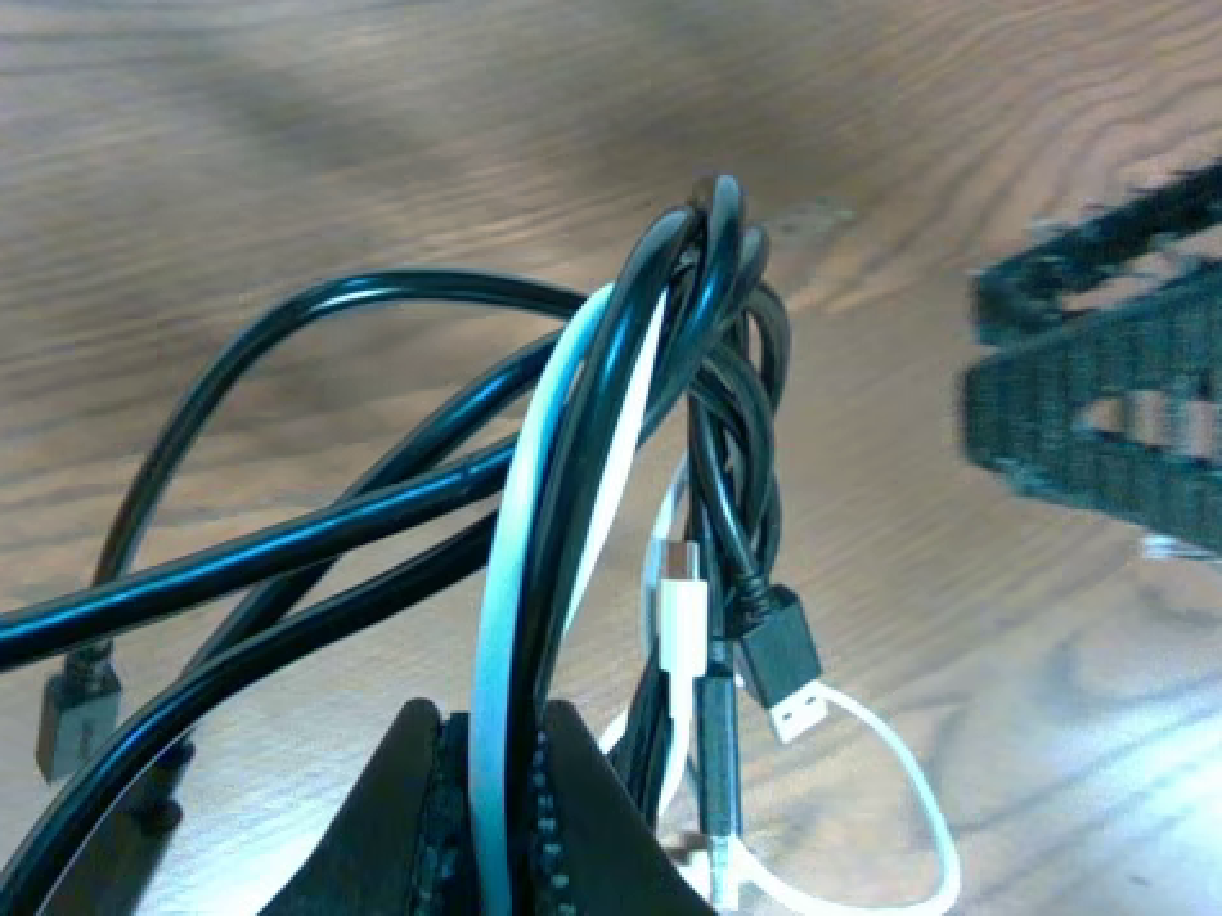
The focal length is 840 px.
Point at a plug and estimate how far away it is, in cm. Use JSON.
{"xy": [780, 667], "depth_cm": 14.9}
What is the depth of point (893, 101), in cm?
43.1
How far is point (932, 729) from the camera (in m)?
0.352
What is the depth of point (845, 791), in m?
0.335
